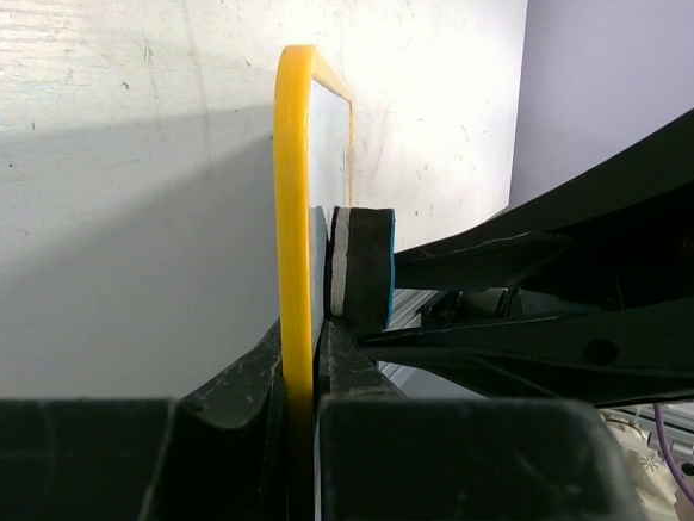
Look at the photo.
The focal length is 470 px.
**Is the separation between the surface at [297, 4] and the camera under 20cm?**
no

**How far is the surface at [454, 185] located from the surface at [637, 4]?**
Around 38.6cm.

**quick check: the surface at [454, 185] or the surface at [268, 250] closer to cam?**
Closer: the surface at [268, 250]

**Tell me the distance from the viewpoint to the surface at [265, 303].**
About 32.1cm.

